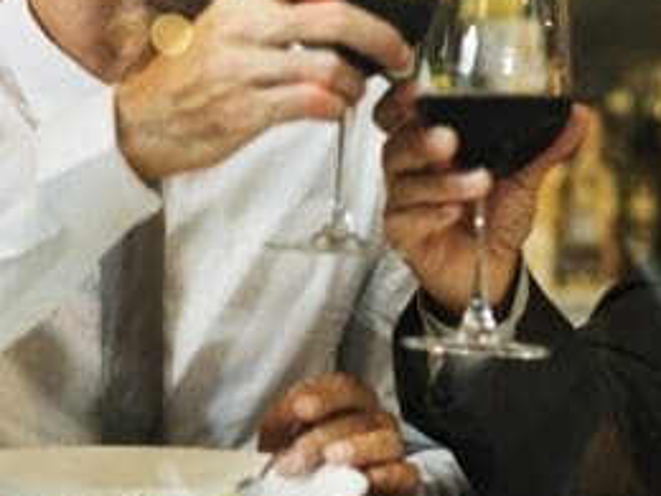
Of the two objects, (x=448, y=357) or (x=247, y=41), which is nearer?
(x=247, y=41)

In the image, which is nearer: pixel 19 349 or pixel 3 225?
pixel 3 225

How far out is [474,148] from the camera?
4.85ft

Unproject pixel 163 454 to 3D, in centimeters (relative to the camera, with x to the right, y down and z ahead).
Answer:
(-13, 16, 158)

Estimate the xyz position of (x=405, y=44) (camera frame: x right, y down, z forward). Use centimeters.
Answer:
(5, -15, 143)

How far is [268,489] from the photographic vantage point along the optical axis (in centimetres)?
150

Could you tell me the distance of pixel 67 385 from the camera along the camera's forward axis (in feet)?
6.06

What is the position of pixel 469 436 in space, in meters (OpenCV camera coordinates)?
(0.13, 0.18, 1.86)

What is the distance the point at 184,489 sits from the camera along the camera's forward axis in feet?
4.99

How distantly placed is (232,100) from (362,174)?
0.41 meters

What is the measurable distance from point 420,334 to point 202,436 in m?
0.26

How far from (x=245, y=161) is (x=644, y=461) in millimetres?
492

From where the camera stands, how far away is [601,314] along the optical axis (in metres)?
1.92

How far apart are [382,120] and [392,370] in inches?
13.4

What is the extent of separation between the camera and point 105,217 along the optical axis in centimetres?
149

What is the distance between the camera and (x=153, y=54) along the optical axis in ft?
6.09

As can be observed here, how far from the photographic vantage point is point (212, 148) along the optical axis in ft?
4.80

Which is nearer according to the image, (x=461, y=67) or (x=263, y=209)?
(x=461, y=67)

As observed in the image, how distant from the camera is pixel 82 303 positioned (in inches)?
71.8

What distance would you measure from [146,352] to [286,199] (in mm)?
198

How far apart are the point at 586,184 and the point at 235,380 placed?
1.26 ft
